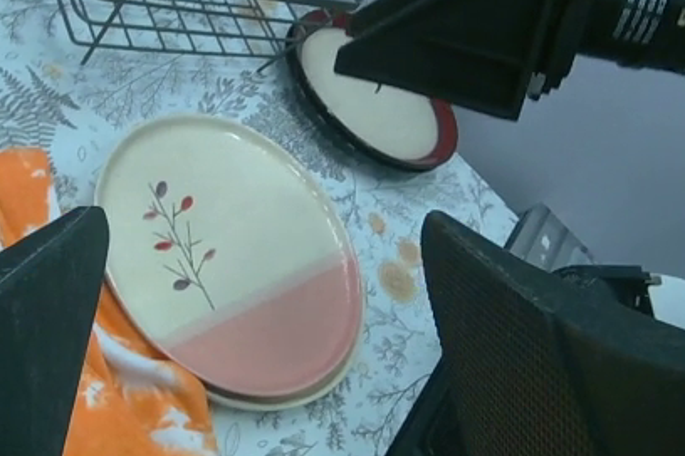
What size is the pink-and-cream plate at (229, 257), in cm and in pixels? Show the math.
Real size ≈ 21.2 cm
Edges: (118, 147), (343, 372)
Size in pixels = √((343 - 118)² + (372 - 147)²) = 318 px
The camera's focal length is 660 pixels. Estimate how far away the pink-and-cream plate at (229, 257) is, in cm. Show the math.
Distance = focal length × real size / size in pixels = 660 × 21.2 / 318 = 44.0 cm
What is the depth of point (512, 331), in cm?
9.2
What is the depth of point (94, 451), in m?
0.31
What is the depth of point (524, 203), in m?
0.76
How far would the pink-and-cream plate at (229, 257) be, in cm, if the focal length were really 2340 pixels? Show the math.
Distance = focal length × real size / size in pixels = 2340 × 21.2 / 318 = 156.0 cm
